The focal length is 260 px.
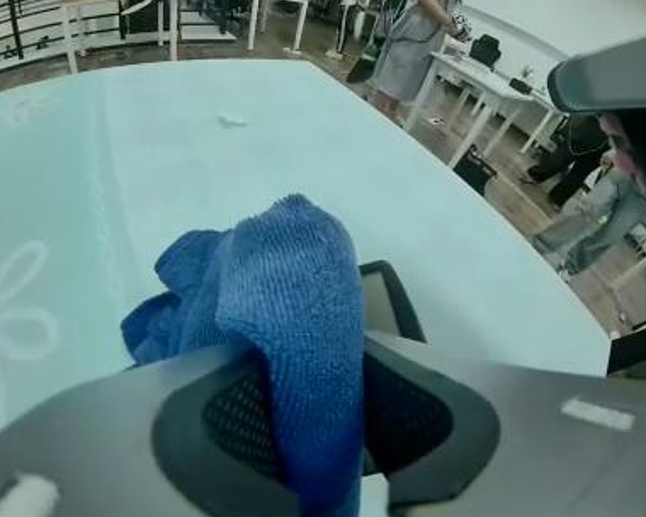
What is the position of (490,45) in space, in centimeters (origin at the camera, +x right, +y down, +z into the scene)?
(278.2, -330.4, 278.7)

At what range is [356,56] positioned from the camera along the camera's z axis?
3134 millimetres

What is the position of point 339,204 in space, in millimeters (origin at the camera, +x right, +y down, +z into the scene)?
(16, -54, 253)

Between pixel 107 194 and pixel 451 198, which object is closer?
pixel 107 194

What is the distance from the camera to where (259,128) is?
0.29 meters

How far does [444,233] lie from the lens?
269 mm

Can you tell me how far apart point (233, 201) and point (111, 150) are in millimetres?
159

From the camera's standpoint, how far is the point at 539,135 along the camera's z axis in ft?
9.45

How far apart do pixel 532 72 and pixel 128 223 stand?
4.53m

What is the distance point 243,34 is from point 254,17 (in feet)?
2.89

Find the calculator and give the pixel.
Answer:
[393,296]

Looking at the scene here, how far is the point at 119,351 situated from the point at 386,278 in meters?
0.20

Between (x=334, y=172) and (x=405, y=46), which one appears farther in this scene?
(x=405, y=46)

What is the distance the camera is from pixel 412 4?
1025mm

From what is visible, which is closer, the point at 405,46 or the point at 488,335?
the point at 488,335

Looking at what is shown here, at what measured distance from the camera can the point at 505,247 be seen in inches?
11.12

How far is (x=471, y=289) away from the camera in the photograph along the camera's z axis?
0.23m

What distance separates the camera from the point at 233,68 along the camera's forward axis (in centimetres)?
38.6

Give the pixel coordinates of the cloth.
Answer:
[281, 303]
